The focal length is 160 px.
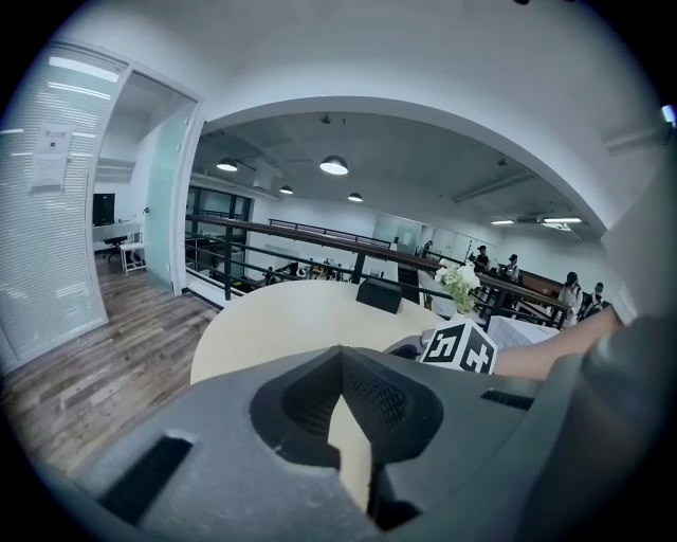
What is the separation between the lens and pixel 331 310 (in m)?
0.64

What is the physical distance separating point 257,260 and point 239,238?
1.19 meters

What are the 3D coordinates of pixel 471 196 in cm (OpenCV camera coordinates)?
(429.6, -234.6, 405.5)

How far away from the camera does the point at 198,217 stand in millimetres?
1434

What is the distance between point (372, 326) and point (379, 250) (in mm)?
697

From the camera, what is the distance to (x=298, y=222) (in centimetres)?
669.6

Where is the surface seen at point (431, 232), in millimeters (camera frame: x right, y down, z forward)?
(3737, -1469, 5886)

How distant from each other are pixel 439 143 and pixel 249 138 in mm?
4716

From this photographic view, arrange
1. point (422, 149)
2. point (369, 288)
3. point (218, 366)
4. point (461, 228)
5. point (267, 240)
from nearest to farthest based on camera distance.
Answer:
point (218, 366) → point (369, 288) → point (422, 149) → point (461, 228) → point (267, 240)

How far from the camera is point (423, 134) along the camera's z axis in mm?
2496

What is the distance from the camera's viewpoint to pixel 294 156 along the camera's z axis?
173.02 inches

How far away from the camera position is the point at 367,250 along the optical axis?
1156mm

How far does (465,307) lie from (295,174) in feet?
22.83

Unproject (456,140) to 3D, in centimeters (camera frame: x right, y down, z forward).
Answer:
(238.6, -260.8, 227.5)

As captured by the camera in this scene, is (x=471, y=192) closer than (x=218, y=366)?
No

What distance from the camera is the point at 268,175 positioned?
429.0 cm

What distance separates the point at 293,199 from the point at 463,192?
258.84 inches

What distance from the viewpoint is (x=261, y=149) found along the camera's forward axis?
395.6 centimetres

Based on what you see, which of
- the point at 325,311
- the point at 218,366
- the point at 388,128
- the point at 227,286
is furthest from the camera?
the point at 388,128

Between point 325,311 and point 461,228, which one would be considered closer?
point 325,311

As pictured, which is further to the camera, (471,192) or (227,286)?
(471,192)

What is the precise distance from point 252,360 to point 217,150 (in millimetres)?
5400

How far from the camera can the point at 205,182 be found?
342.6 centimetres
